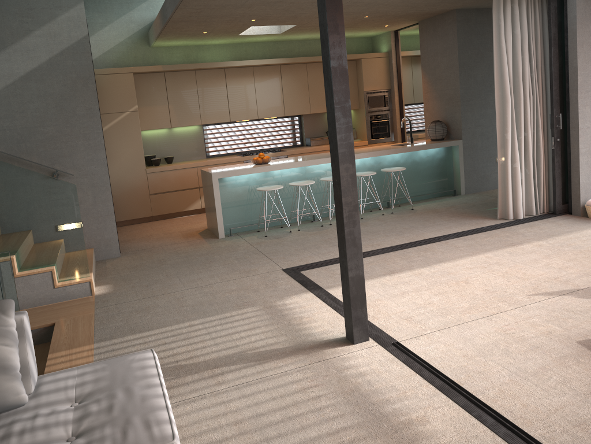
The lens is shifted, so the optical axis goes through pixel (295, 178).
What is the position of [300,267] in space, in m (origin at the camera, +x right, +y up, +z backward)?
(0.06, -0.93, -5.33)

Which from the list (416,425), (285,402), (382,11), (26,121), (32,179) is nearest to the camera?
(416,425)

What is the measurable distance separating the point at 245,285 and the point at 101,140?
2.78 m

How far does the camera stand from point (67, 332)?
4.21 metres

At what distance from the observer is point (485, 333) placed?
3.53 metres

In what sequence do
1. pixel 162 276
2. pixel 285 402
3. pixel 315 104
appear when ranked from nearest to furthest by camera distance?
1. pixel 285 402
2. pixel 162 276
3. pixel 315 104

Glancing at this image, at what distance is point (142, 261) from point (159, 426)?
14.1 ft

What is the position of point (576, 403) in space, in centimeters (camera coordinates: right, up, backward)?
(147, -117, -266)

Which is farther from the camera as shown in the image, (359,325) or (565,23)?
(565,23)

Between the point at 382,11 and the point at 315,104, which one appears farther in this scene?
the point at 315,104

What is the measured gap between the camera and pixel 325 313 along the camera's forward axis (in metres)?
4.10

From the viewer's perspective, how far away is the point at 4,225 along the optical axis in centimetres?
482

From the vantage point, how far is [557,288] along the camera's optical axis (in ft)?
13.8

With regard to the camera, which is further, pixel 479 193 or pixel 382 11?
pixel 479 193

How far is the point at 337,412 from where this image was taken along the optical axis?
2751 millimetres

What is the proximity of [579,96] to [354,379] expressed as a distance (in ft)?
16.1

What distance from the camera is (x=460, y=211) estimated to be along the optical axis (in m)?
7.20

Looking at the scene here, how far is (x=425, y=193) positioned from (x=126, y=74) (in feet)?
17.0

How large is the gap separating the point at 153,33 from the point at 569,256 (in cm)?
665

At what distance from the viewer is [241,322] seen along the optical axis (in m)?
4.08

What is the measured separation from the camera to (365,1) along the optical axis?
6.71 metres

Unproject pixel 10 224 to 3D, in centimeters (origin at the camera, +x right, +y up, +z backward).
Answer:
(-270, -43, -484)

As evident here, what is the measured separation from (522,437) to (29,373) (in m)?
2.40
